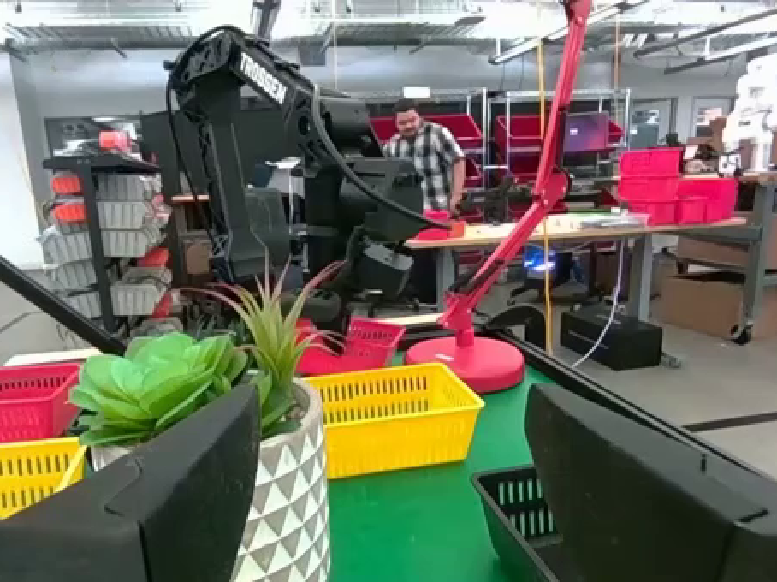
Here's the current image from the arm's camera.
alignment move for the black basket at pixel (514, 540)? Roughly is fine. 10 centimetres right and 19 centimetres down
Is the potted succulent at pixel (141, 391) within a radius of 9 centimetres around the gripper fingertips? Return a boolean. false
